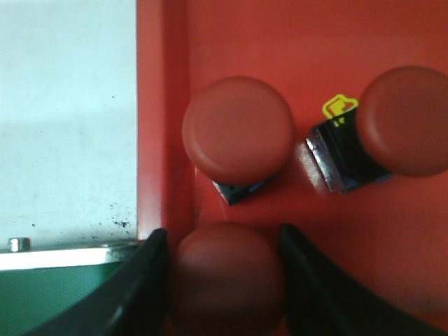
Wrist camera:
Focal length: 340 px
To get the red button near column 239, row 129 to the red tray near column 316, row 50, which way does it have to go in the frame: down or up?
Up
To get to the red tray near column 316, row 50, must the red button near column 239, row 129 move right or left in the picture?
Right
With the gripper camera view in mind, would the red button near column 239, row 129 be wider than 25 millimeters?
Yes
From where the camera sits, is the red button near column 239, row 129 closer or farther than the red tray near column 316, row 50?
Closer
